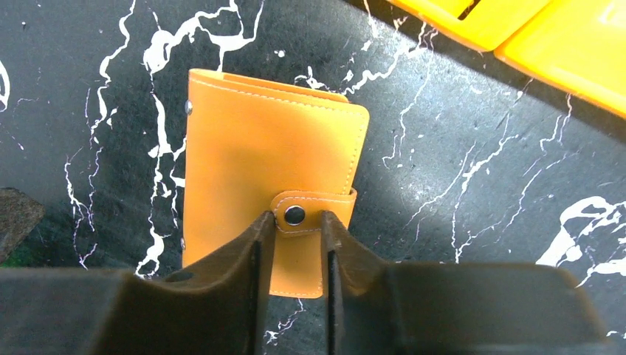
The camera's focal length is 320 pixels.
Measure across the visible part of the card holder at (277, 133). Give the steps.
Real size ≈ 7.9 cm
Edges: (186, 173), (354, 201)
Size in pixels = √((354 − 186)² + (201 − 173)²) = 170 px
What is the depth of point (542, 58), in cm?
9.9
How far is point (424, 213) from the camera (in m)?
0.162
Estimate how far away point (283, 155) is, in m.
0.137
